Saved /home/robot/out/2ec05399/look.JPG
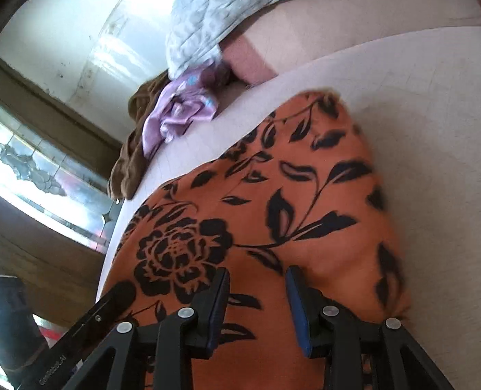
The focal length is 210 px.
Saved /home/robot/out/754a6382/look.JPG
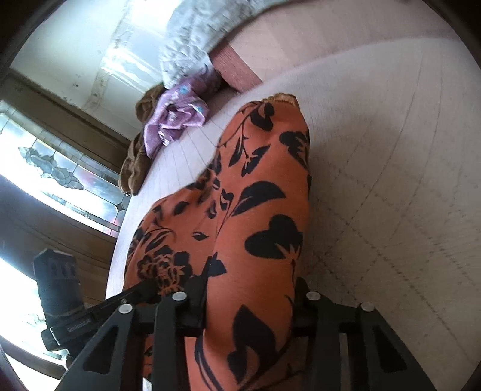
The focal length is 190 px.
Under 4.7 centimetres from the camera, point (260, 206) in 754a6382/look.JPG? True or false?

false

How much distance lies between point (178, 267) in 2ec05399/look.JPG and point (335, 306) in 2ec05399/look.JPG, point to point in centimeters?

11 centimetres

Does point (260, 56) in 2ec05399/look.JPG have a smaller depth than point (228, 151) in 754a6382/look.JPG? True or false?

false

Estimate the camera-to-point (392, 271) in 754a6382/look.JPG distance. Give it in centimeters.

8 centimetres

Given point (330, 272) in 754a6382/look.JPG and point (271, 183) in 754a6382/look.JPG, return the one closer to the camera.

point (271, 183) in 754a6382/look.JPG

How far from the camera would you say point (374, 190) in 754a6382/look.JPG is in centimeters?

11 centimetres

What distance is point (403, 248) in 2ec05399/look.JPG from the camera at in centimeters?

12 centimetres

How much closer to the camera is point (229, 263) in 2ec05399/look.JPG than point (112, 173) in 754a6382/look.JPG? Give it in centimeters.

72 centimetres

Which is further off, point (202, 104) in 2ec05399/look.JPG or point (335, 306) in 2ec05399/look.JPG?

point (202, 104) in 2ec05399/look.JPG

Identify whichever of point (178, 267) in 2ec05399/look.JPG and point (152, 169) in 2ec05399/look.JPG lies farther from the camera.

point (152, 169) in 2ec05399/look.JPG

